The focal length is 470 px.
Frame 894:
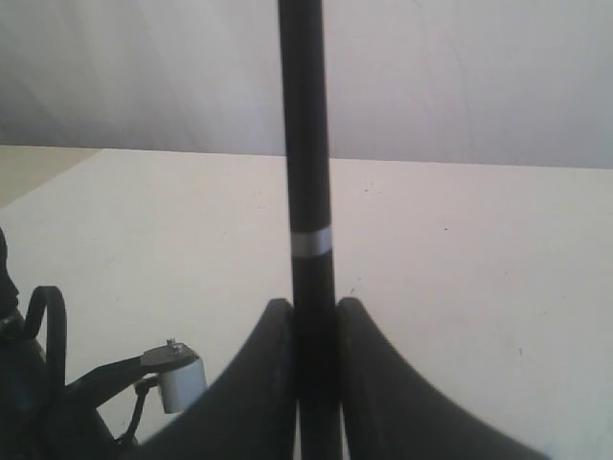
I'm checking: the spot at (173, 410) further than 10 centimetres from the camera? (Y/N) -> Y
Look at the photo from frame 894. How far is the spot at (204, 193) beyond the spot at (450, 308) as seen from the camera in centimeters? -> 31.9
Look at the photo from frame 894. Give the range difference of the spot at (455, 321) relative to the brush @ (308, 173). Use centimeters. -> 29.0
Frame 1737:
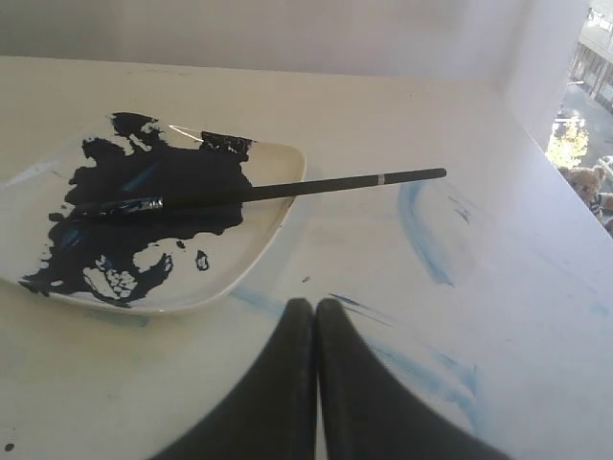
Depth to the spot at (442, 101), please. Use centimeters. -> 64.8
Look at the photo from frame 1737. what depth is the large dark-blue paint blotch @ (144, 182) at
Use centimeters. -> 44.4
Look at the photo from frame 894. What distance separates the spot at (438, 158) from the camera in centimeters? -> 71.7
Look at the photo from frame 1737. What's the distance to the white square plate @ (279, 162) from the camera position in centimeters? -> 46.9
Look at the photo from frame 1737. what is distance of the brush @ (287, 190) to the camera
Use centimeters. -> 40.5
